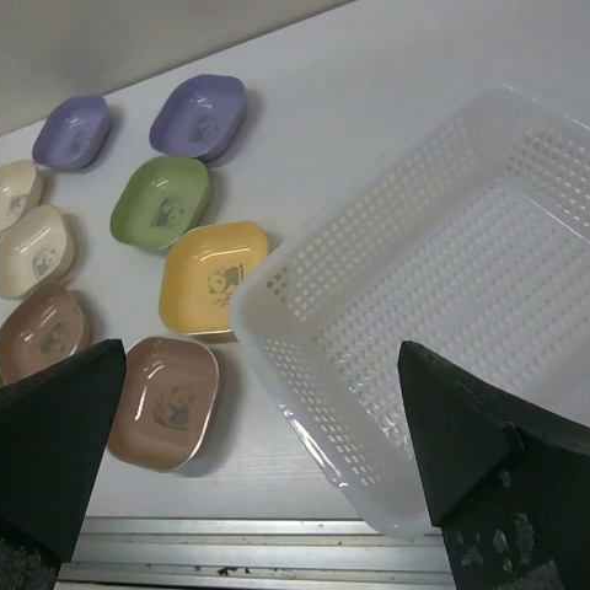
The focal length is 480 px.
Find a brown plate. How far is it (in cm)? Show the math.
Position in the image: (170, 392)
Edges: (151, 469), (179, 340)
Apparent span = sqrt((179 - 151)**2 + (469 - 340)**2) = 132 px
Actual span ~ 14.5 cm
Distance = focal length * actual span / apparent span = 480 * 14.5 / 132 = 52.7 cm
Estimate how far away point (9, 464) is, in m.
0.09
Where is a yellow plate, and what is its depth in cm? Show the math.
Position in the image: (213, 257)
Edges: (179, 332), (232, 223)
Apparent span = sqrt((232 - 179)**2 + (332 - 223)**2) = 121 px
Actual span ~ 14.9 cm
Distance = focal length * actual span / apparent span = 480 * 14.9 / 121 = 59.1 cm
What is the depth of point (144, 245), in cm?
67.8
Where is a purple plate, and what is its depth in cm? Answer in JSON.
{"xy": [197, 123], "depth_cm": 73.9}
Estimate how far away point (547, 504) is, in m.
0.07
